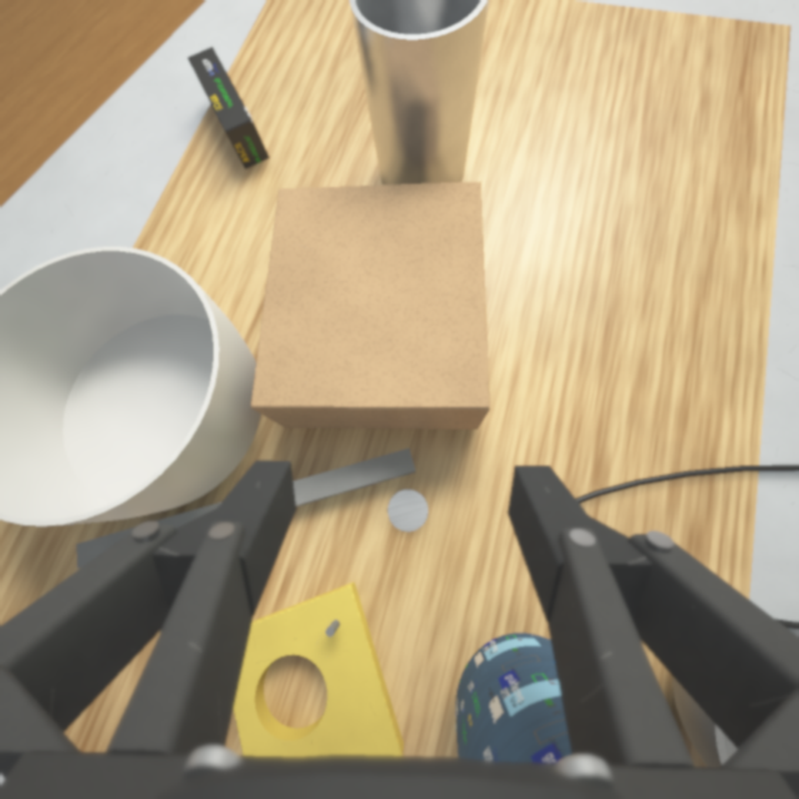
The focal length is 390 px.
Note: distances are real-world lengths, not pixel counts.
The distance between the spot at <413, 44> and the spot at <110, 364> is 0.244 meters.
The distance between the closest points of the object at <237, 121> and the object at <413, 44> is 0.082 meters.
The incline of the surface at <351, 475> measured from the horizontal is 0 deg.
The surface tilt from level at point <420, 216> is 0 deg.
